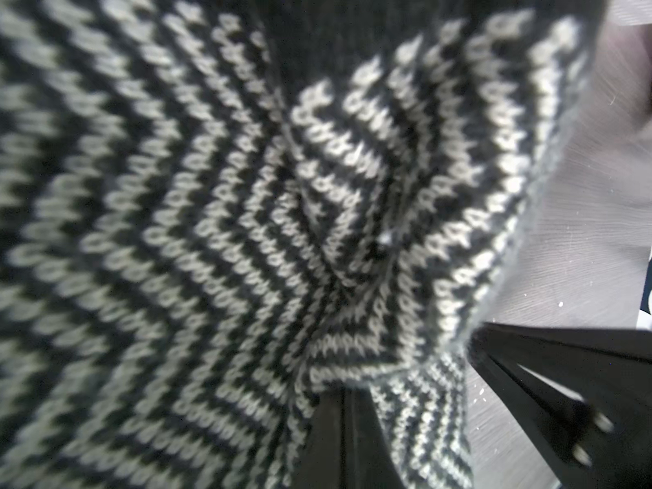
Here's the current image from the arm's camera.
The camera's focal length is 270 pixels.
Operator: Camera-to-surface at (x=536, y=307) range in cm? Number only.
Robot: 22.0
Operator: By what amount is the surface at (x=651, y=293) deeper than the surface at (x=599, y=334) in cm? Number only.
Robot: 35.7
Operator: Need depth of the surface at (x=91, y=159) from the camera. Give it in cm. Number only.
Robot: 6.4
Operator: the depth at the surface at (x=117, y=172) in cm? Number only.
Robot: 6.6
Operator: i need the depth for the surface at (x=354, y=366)
Give it in cm. Number only.
Robot: 8.3
Operator: what depth is the surface at (x=604, y=208) at
Give it in cm. Number only.
Robot: 27.9
Operator: distance between the surface at (x=604, y=208) and the surface at (x=651, y=293) in cm? Number only.
Robot: 36.8
